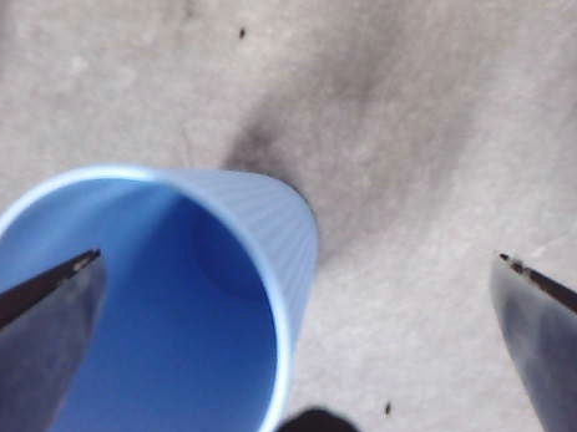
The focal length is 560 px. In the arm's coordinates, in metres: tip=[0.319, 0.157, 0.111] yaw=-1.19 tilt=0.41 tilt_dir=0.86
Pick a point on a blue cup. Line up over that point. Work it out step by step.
Blue cup: at (208, 249)
Where the gripper would land: (352, 219)
Error right in the picture ≈ -0.061 m
Error up in the picture ≈ -0.014 m
Picture right, in the arm's axes = (cos(yaw), sin(yaw)) = (cos(-1.19), sin(-1.19)) = (0.372, -0.928)
Picture up, in the arm's axes = (-sin(yaw), cos(yaw)) = (0.928, 0.372)
Move = error right × picture right + error up × picture up = -0.061 × (0.372, -0.928) + (-0.014) × (0.928, 0.372) = (-0.036, 0.051) m
New position = tip + move = (0.319, 0.157) + (-0.036, 0.051) = (0.283, 0.208) m
Distance to move = √((-0.036)² + 0.051²) = 0.062 m
Lined up before moving (within 0.02 m)? 0.062 ≥ 0.02, so no
